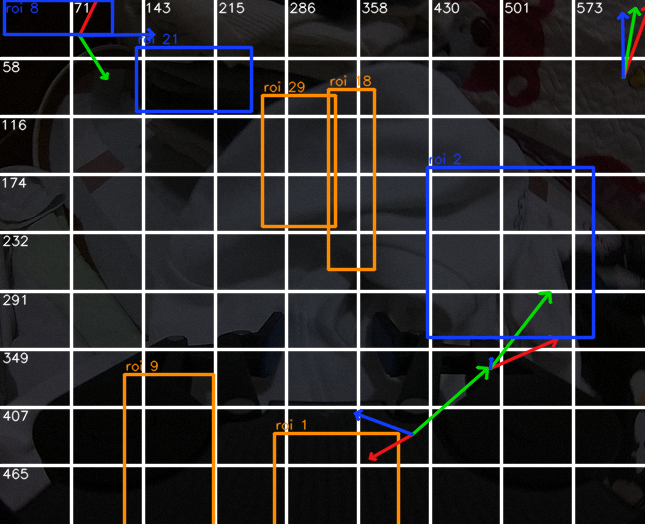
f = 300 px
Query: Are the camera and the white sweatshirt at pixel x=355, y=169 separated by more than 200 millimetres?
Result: no
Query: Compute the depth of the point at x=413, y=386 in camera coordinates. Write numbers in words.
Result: sixty-nine millimetres
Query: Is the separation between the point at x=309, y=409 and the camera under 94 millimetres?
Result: yes
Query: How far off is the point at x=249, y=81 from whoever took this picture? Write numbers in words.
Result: one hundred seventy-six millimetres
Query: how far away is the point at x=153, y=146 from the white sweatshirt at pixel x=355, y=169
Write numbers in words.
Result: two hundred ninety-five millimetres
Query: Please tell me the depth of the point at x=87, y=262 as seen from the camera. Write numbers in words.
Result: two hundred twenty-two millimetres
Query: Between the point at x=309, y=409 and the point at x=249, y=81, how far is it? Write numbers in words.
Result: one hundred ninety-four millimetres
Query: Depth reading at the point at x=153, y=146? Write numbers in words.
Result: three hundred twenty millimetres
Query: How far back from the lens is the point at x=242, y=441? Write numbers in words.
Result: forty-nine millimetres
